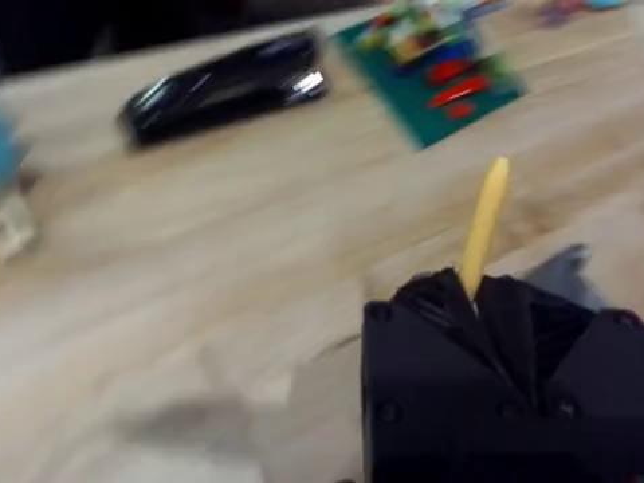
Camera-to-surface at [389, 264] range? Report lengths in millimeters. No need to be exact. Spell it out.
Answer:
four hundred nineteen millimetres
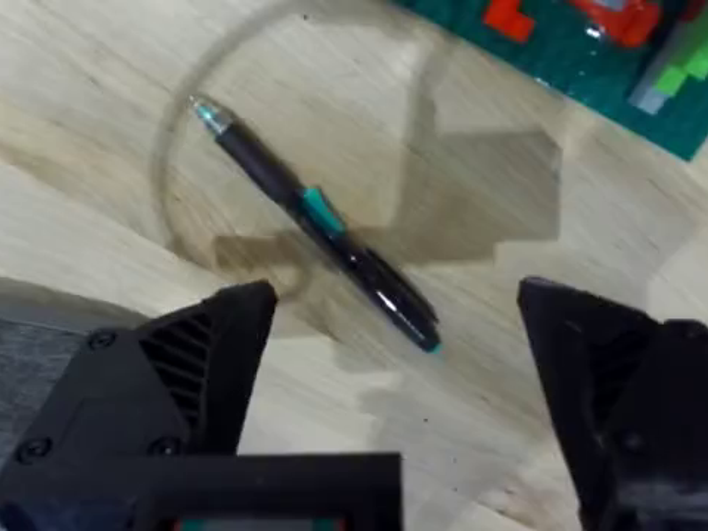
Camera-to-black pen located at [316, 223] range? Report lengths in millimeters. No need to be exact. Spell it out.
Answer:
two hundred twenty millimetres
